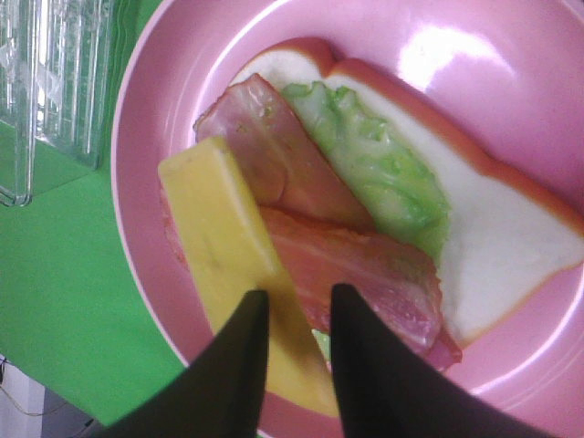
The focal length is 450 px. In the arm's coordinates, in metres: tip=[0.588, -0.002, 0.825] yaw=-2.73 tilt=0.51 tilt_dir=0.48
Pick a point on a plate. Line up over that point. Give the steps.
Plate: at (499, 64)
Going straight down, the gripper lands at: (292, 321)
Offset right in the picture ≈ 0.031 m
Offset up in the picture ≈ 0.062 m
Picture right, in the arm's axes = (cos(yaw), sin(yaw)) = (cos(-2.73), sin(-2.73)) = (-0.916, -0.400)
Picture up, in the arm's axes = (-sin(yaw), cos(yaw)) = (0.400, -0.916)
Move = offset right · picture right + offset up · picture up = 0.031 · (-0.916, -0.400) + 0.062 · (0.400, -0.916) = (-0.004, -0.069) m
Goal = tip + move = (0.588, -0.002) + (-0.004, -0.069) = (0.584, -0.071) m
Distance to move = √((-0.004)² + (-0.069)²) = 0.069 m
Lined up to begin with (within 0.02 m)? 0.069 ≥ 0.02, so no
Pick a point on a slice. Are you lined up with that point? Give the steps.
Slice: at (230, 253)
Going straight down, the gripper lands at: (292, 321)
Offset right in the picture ≈ -0.023 m
Offset up in the picture ≈ 0.012 m
Picture right, in the arm's axes = (cos(yaw), sin(yaw)) = (cos(-2.73), sin(-2.73)) = (-0.916, -0.400)
Picture up, in the arm's axes = (-sin(yaw), cos(yaw)) = (0.400, -0.916)
Move = offset right · picture right + offset up · picture up = -0.023 · (-0.916, -0.400) + 0.012 · (0.400, -0.916) = (0.026, -0.002) m
Goal = tip + move = (0.588, -0.002) + (0.026, -0.002) = (0.614, -0.004) m
Distance to move = √(0.026² + (-0.002)²) = 0.026 m
Lined up (within 0.02 m)? 0.026 ≥ 0.02, so no
